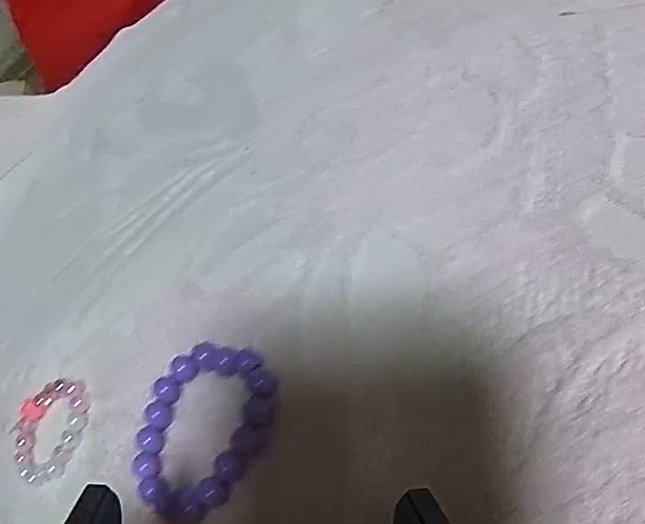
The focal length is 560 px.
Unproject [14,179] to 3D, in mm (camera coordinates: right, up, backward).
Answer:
(-267, 82, -436)

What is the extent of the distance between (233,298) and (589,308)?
119mm

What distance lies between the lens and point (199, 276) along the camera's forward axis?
0.211m

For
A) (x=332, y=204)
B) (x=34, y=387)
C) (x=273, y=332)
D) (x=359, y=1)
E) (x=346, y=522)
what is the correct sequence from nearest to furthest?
(x=346, y=522)
(x=273, y=332)
(x=332, y=204)
(x=34, y=387)
(x=359, y=1)

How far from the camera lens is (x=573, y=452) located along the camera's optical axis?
0.118 meters

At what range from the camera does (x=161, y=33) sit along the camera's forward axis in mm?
437

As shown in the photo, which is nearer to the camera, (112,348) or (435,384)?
(435,384)

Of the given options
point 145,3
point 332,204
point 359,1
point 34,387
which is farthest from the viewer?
point 145,3

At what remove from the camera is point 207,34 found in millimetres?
371

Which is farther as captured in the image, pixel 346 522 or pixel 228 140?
pixel 228 140

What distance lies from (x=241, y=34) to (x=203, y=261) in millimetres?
194

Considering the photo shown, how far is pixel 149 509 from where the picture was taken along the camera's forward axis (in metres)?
0.162

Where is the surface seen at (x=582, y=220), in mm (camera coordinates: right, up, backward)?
(78, 15, -154)

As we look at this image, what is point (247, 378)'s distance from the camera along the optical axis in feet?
0.564

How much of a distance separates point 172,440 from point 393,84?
16.7 cm

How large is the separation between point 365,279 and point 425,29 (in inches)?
5.49

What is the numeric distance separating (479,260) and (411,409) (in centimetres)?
5.0

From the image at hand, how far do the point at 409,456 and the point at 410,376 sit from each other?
2.3 centimetres

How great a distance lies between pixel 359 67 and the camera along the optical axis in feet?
0.811

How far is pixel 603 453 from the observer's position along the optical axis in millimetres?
115

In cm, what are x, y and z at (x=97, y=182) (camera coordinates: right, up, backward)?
(-13.6, 5.2, -31.9)

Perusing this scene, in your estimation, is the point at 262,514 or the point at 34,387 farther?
the point at 34,387

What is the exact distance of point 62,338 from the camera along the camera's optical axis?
238 millimetres
